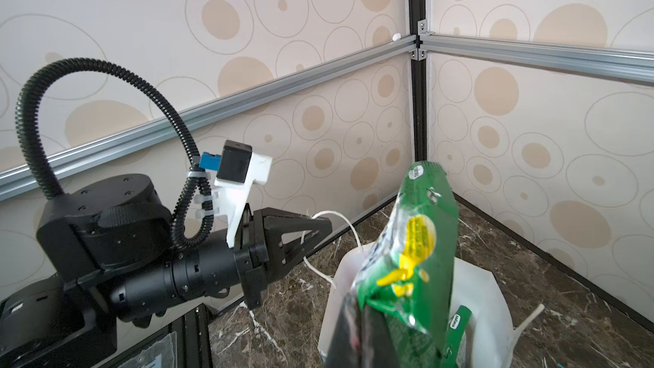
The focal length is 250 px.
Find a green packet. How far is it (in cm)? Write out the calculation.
Position in the image: (403, 282)
Opposite edges: (361, 267), (452, 277)
Size in pixels = √((452 - 361)² + (277 - 267)²) = 92 px
True size ≈ 3.2 cm
Depth = focal length × true size / size in pixels = 250 × 3.2 / 92 = 8.7 cm
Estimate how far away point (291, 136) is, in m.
0.597
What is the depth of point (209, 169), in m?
0.243
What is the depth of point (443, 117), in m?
0.736
